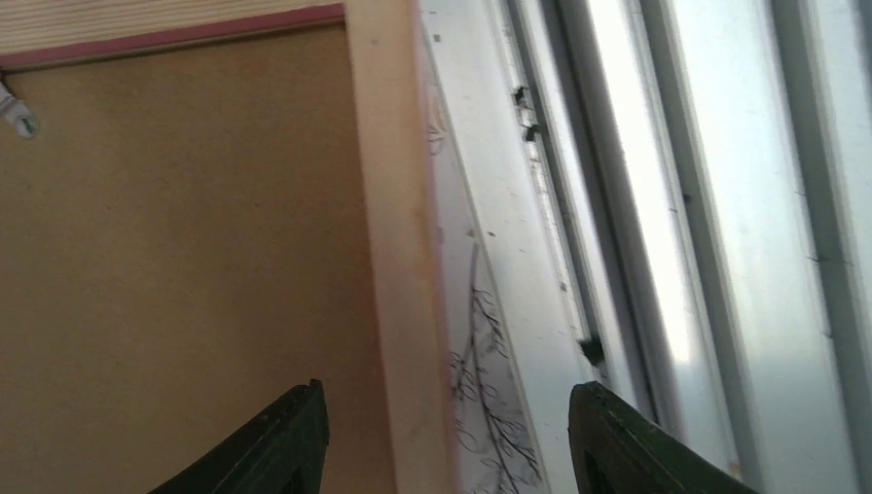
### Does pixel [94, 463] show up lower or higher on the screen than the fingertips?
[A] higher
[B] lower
B

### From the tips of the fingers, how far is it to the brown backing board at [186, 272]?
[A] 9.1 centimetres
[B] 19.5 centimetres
A

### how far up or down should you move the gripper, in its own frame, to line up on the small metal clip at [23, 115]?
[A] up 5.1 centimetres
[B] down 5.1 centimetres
A

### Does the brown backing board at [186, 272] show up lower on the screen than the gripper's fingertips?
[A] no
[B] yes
A

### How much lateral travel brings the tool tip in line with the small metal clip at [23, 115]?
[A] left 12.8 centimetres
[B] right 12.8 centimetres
A

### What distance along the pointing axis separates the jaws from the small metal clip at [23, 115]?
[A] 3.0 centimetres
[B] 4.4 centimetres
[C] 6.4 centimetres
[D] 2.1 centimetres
C

